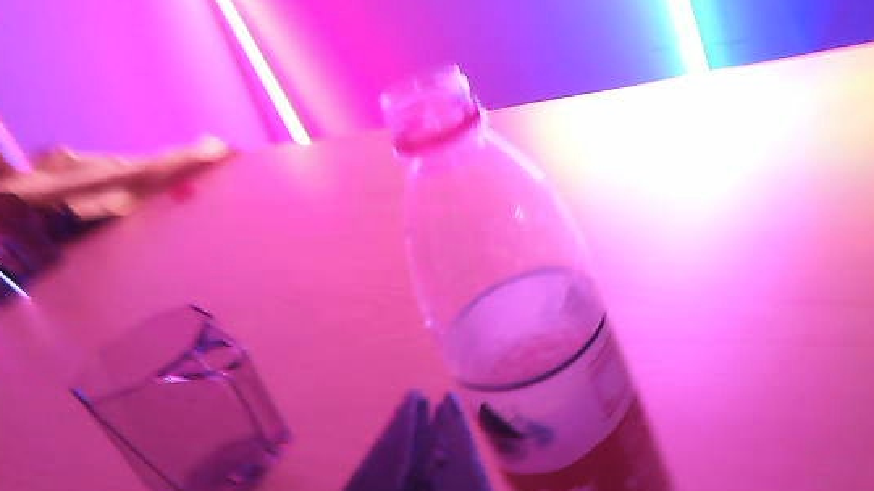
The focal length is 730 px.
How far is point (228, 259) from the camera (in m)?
0.78
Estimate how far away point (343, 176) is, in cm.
88.5
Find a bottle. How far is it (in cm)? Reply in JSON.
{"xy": [514, 314], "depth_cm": 24.5}
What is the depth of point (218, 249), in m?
0.82
